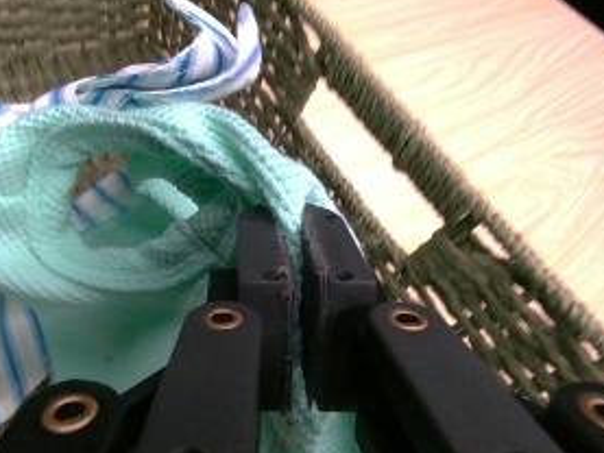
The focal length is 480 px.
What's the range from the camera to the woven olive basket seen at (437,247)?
0.181 metres
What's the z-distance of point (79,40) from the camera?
0.283 metres
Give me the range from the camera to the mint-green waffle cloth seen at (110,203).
0.140 metres
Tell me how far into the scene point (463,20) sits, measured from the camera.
0.502 metres
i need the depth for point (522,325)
0.167 metres
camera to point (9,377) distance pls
0.142 metres
